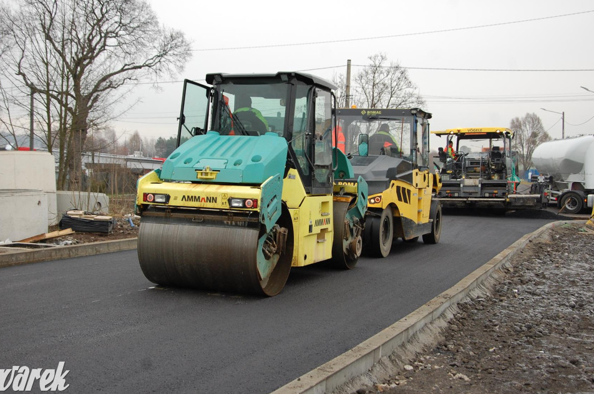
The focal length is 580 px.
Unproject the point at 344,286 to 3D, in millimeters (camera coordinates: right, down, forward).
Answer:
(641, 1204, 7822)

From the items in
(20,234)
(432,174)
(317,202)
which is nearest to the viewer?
(317,202)

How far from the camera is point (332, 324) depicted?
5.77 meters

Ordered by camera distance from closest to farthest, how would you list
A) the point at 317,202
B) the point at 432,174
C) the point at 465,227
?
the point at 317,202 → the point at 432,174 → the point at 465,227

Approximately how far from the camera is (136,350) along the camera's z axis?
184 inches

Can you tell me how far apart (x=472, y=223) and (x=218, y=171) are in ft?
44.9

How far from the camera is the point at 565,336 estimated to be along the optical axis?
595 cm

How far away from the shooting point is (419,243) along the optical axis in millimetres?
13449

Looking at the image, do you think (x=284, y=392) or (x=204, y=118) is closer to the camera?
(x=284, y=392)

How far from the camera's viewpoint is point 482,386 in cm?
442

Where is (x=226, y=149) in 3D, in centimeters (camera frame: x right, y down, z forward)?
(-83, -56, 683)

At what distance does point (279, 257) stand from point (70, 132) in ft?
52.0

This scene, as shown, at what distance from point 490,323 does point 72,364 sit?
4.31 meters

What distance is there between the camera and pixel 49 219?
39.9 ft

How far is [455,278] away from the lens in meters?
8.56

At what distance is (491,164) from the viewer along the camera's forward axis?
72.1 ft

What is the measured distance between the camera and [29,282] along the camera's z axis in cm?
719

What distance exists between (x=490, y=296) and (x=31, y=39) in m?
17.6

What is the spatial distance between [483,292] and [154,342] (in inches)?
187

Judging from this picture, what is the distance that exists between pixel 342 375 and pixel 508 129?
1979 centimetres

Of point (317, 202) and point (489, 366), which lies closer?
point (489, 366)

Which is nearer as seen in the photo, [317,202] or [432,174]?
[317,202]

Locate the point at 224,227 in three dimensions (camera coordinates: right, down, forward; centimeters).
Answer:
(-78, 33, 626)
